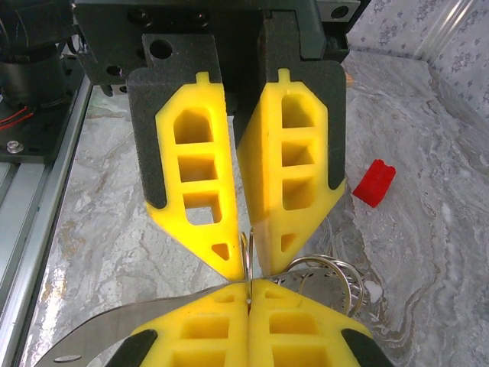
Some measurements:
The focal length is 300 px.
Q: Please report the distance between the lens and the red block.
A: It's 35.6 cm away.
